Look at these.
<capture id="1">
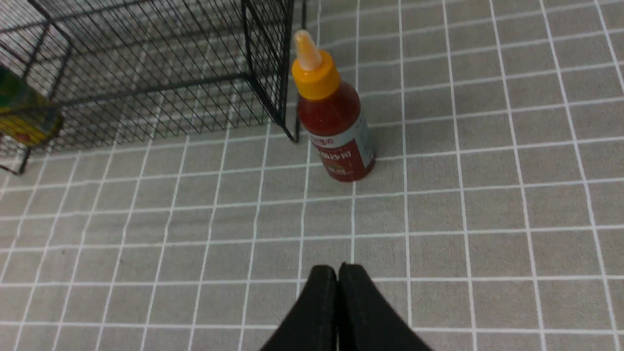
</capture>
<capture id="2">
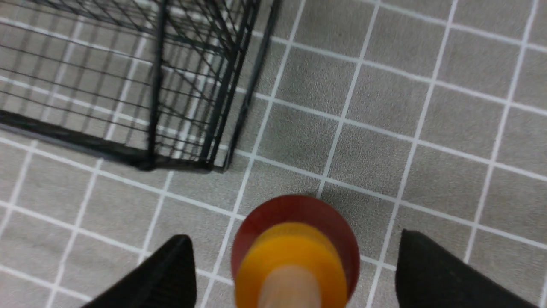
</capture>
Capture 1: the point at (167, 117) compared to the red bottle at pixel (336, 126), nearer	the red bottle at pixel (336, 126)
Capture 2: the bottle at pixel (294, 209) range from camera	0.16 m
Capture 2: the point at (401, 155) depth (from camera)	0.25 m
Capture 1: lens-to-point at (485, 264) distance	0.36 m
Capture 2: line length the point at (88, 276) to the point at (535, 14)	0.34 m
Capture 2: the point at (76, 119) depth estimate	0.27 m
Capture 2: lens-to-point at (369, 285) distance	0.24 m
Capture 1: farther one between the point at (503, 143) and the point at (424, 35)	the point at (424, 35)
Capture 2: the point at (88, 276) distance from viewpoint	0.26 m
